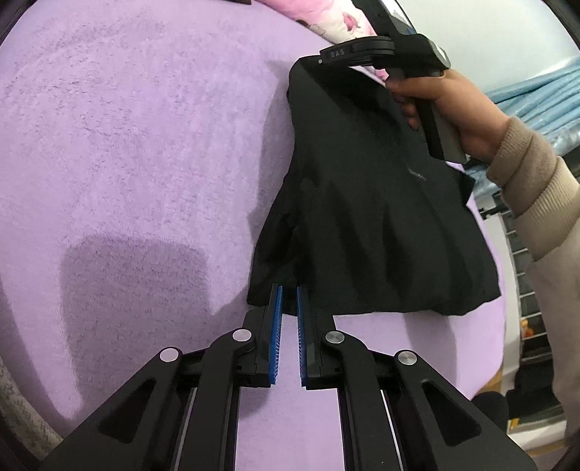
(1) What's the z-distance of the black garment at (368, 204) from the camera? In mm, please.
Solution: 182 mm
(2) Determine whether the point at (230, 184) is positioned farther from the camera than the point at (121, 334). Reply YES or NO.
Solution: YES
(3) Estimate the camera's range to the purple blanket at (142, 144). In mm, please.
Solution: 131 mm
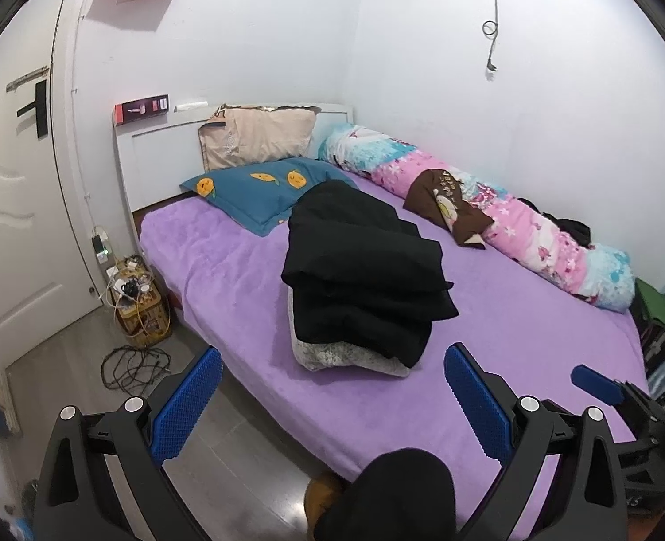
(4) What's the z-distance of the point at (312, 68) from the camera? In mm, please.
Solution: 1370 mm
(5) Determine whether the grey folded garment at (335, 356) is positioned farther from the camera than the brown garment at (446, 203). Reply YES or NO.
Solution: NO
(6) Estimate the camera's range to the dark-clad knee at (397, 500). In mm, please.
Solution: 264 mm
